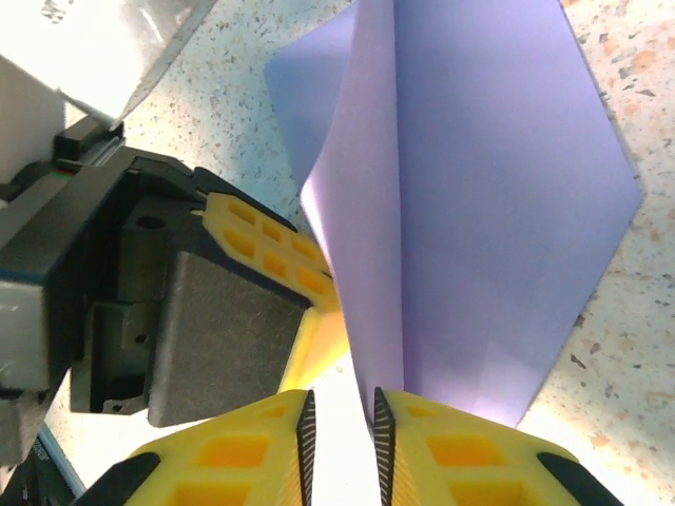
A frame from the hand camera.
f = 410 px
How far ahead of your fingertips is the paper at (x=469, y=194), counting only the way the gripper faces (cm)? about 4.7 centimetres
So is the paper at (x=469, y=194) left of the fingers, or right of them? right
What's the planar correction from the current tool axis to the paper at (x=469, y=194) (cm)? right: 3.6 centimetres, up: 3.6 centimetres
